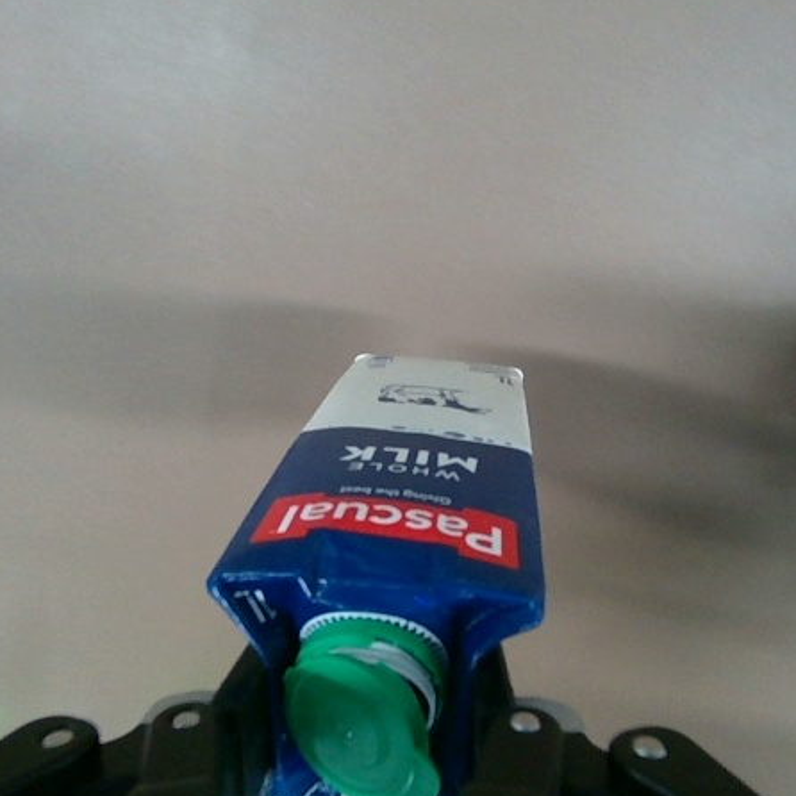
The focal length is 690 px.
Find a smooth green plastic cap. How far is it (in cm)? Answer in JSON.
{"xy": [356, 721], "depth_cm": 12.5}
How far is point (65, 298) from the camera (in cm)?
45.4
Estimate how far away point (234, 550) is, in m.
0.143
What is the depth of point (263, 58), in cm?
39.6
